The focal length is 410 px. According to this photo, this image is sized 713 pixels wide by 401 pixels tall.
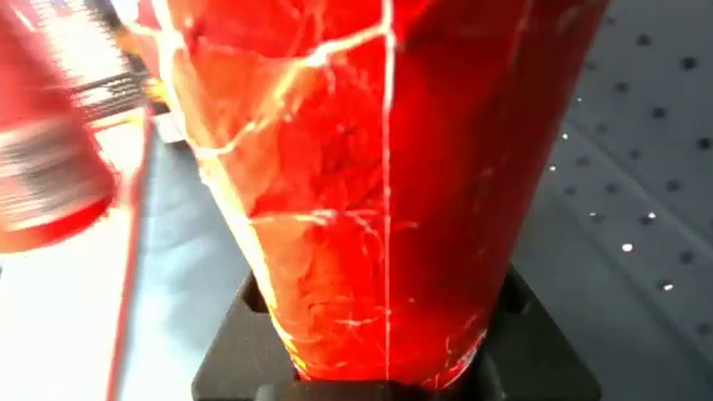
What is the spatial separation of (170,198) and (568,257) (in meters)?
0.29

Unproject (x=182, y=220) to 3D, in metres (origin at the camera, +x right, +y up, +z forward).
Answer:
(-0.131, -0.015, 0.302)

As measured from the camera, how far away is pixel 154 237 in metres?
0.29

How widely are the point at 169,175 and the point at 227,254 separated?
0.11 meters

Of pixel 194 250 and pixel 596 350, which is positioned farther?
pixel 194 250

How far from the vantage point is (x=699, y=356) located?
0.22 m

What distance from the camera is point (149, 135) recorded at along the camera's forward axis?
0.38 m

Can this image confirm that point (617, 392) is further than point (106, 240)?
No

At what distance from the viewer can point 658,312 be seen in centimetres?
23.6

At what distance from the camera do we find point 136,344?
23.6cm

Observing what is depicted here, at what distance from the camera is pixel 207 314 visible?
24.8 cm

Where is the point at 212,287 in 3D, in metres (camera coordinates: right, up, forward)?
(-0.093, -0.057, 0.260)

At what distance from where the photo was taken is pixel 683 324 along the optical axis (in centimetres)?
22.6

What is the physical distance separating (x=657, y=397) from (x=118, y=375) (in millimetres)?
287

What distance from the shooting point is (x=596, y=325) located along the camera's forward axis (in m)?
0.24

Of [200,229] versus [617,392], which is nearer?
[617,392]

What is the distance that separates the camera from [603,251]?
26.5 centimetres

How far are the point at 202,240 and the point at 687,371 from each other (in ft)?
0.97

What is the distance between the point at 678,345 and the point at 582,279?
0.06 meters

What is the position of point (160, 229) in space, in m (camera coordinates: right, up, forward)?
(-0.145, -0.021, 0.297)
